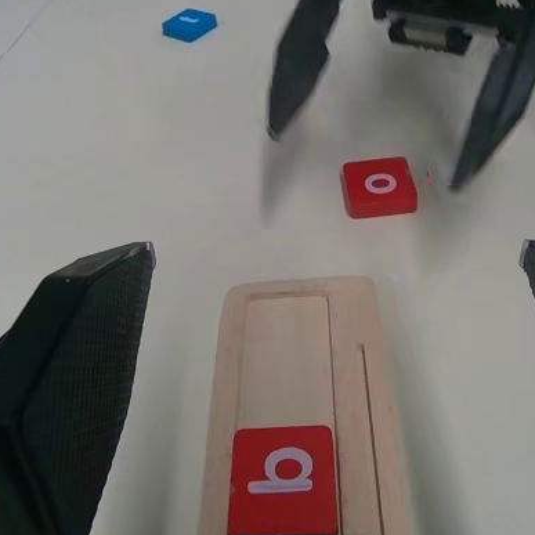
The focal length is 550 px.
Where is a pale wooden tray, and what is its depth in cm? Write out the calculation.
Pixel: (302, 344)
Opposite edges: (212, 407), (394, 407)
Apparent size = 394 - 212 = 182 px
Physical size ≈ 6.0 cm
Depth = focal length × physical size / apparent size = 550 × 6.0 / 182 = 18.1 cm
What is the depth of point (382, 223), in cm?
24.8
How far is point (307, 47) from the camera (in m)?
0.228
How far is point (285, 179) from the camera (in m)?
0.272
